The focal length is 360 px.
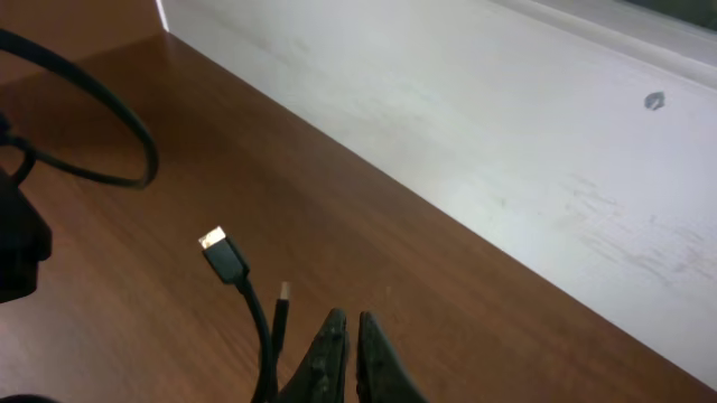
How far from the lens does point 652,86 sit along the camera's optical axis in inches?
14.93

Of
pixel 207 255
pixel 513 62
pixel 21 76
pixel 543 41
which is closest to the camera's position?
pixel 207 255

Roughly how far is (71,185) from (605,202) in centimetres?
84.8

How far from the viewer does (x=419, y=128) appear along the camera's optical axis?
616 mm

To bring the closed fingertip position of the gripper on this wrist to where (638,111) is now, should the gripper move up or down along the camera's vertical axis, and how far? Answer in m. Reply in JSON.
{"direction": "up", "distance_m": 0.133}

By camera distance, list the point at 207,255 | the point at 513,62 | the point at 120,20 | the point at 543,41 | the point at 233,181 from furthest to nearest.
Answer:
1. the point at 120,20
2. the point at 233,181
3. the point at 513,62
4. the point at 543,41
5. the point at 207,255

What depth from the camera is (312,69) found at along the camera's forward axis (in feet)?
2.33

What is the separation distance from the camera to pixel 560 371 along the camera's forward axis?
52.3cm

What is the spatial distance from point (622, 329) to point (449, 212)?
1.079ft

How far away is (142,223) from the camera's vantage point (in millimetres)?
602

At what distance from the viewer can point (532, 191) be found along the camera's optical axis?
54.3cm

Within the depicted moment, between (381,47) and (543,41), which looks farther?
(381,47)

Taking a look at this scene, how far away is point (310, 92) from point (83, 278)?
0.51 meters

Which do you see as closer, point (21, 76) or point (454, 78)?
point (454, 78)

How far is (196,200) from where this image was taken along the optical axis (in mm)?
645

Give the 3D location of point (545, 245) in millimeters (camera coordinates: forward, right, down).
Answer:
(583, 305, 74)

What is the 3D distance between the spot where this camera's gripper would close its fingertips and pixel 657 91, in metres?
0.45

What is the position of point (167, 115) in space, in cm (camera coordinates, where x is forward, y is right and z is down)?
(77.8, -40.5, -18.1)

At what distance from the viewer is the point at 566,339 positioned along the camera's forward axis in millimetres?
555

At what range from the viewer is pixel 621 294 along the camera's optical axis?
1.775 feet

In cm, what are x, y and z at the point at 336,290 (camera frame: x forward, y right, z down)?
(56.6, -3.0, 14.1)

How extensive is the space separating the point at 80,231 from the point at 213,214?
20.4cm

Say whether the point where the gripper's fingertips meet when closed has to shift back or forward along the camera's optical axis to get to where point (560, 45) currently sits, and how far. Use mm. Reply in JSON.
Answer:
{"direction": "forward", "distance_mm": 318}

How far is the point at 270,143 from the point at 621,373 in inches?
28.25

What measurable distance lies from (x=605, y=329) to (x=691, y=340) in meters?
0.10

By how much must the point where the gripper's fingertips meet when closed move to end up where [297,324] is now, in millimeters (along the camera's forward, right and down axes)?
(430, -84, 145)
